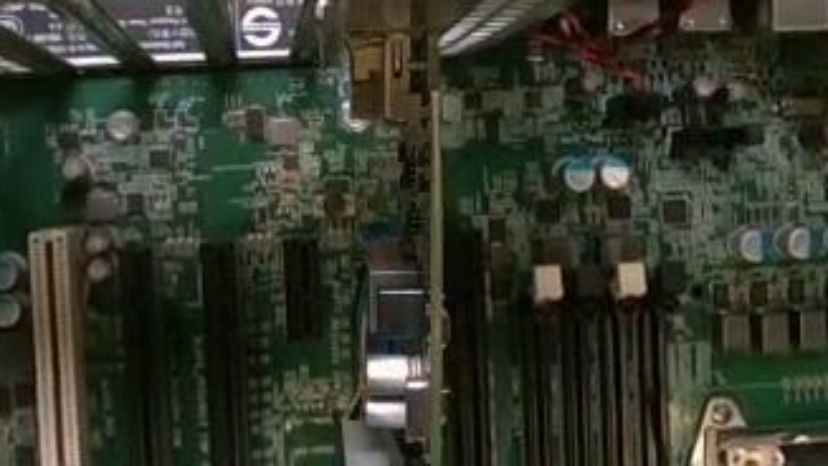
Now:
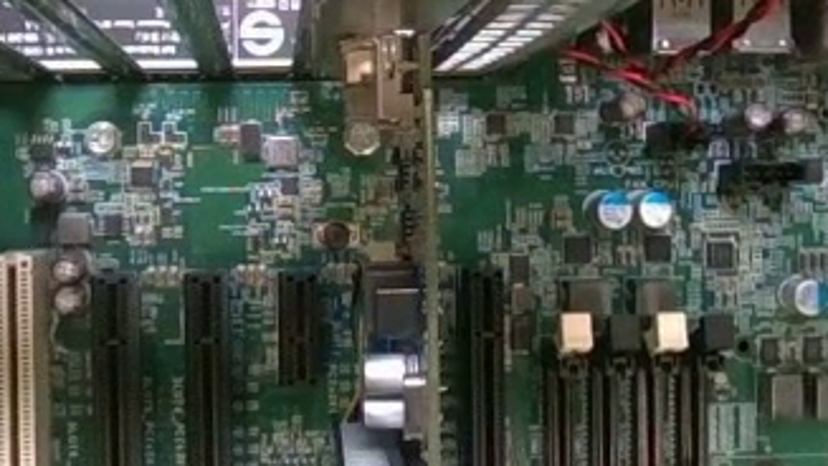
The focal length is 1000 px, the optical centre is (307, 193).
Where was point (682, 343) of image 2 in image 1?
[641, 289]
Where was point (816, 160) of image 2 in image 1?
[757, 124]
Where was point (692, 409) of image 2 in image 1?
[653, 348]
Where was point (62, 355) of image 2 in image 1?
[93, 320]
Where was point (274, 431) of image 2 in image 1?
[285, 380]
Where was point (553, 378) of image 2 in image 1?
[529, 325]
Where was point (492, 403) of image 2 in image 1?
[477, 349]
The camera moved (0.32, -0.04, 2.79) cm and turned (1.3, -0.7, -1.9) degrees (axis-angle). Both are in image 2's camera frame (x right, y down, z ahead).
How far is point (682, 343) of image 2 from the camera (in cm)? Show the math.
Match in image 1: (641, 289)
Lens distortion: small
With the camera's turn undone = (641, 289) rotated by (-1.3, 0.7, 1.9) degrees = (652, 324)
Disparity in x = 652 − 682 = -30 px
Pixels from centre = 652 − 307 = 345 px
Depth = (focal length × move right − pixels from centre × move ahead) / disparity = (1000 × 0.32 − 345 × 2.79) / (-30) = (320 − 962.55) / (-30) = -642.55 / (-30) = 21.4 cm
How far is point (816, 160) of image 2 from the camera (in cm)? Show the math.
Match in image 1: (757, 124)
Lens distortion: small
With the camera's turn undone = (757, 124) rotated by (-1.3, 0.7, 1.9) degrees = (773, 162)
Disparity in x = 773 − 816 = -43 px
Pixels from centre = 773 − 307 = 466 px
Depth = (focal length × move right − pixels from centre × move ahead) / disparity = (1000 × 0.32 − 466 × 2.79) / (-43) = (320 − 1300.14) / (-43) = -980.14 / (-43) = 22.8 cm
